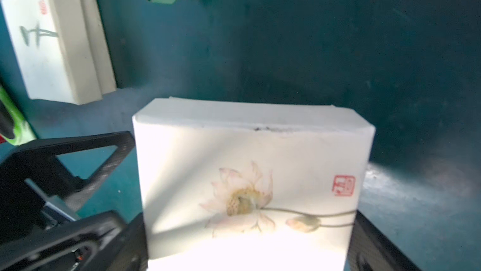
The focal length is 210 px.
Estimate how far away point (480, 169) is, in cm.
9.4
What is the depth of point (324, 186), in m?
0.080
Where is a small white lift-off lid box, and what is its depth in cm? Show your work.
Pixel: (241, 165)
Endpoints: (142, 201), (358, 201)
Apparent size = 358 − 142 = 216 px
Physical size ≈ 8.3 cm
Distance from the camera = focal length × physical size ÷ apparent size = 210 × 8.3 ÷ 216 = 8.1 cm
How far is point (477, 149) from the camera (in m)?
0.093
